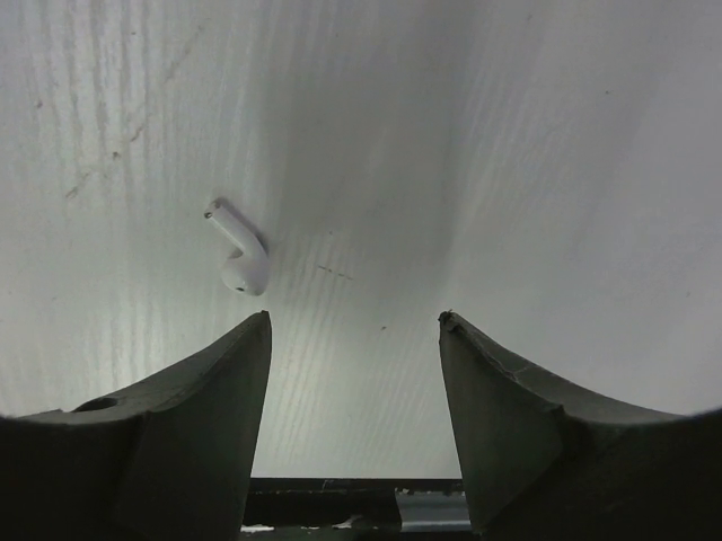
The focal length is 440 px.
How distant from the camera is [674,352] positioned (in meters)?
0.207

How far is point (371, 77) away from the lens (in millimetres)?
121

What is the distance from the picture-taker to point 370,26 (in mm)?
114

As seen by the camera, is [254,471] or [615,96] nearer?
[615,96]

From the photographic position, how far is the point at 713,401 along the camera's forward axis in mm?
236

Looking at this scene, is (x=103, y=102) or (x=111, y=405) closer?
(x=111, y=405)

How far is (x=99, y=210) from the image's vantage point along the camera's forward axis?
0.432ft

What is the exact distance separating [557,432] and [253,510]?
0.735 feet

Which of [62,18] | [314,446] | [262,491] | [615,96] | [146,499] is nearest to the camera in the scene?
[146,499]

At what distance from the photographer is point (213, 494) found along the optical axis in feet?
0.293

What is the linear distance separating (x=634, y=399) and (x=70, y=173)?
10.37 inches

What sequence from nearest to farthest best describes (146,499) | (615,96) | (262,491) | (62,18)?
(146,499), (62,18), (615,96), (262,491)

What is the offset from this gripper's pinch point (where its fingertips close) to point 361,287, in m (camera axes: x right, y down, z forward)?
(0.002, -0.011, 0.012)

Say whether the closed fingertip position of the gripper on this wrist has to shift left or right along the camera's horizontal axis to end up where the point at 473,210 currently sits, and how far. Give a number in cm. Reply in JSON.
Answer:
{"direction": "right", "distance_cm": 4.0}

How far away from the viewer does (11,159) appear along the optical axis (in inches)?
4.74

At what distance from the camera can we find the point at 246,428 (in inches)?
4.51

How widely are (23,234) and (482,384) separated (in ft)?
0.459

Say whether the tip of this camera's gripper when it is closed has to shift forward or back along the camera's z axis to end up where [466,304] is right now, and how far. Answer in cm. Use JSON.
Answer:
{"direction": "forward", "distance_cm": 2.3}

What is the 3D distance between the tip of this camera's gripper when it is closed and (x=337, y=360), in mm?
38

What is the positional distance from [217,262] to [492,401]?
3.88 inches

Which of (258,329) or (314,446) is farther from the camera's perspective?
(314,446)

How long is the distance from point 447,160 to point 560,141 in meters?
0.037

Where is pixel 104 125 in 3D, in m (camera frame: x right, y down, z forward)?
(-0.070, -0.040, 0.119)

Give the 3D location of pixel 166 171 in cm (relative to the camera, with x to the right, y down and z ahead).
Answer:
(-5.7, -2.9, 12.8)

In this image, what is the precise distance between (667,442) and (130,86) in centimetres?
13.3

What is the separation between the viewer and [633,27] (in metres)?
0.122

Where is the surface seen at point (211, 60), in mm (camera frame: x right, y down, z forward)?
(-39, -55, 113)
